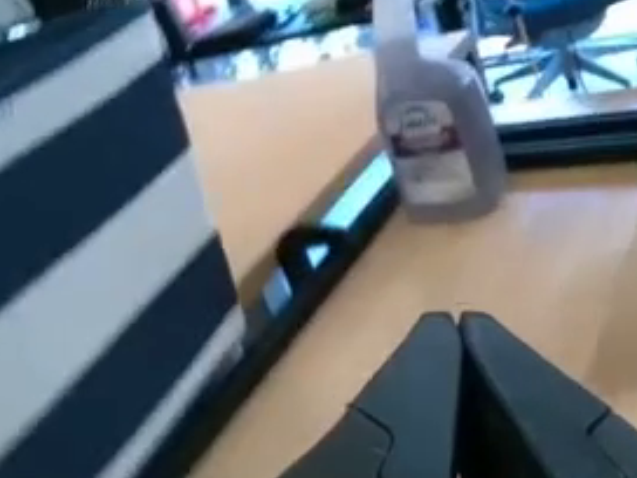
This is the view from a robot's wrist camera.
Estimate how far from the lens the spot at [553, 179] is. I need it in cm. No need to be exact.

68 centimeters

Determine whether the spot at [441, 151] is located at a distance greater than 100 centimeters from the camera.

no

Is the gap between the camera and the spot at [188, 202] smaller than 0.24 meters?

no

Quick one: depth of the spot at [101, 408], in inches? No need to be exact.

18 inches

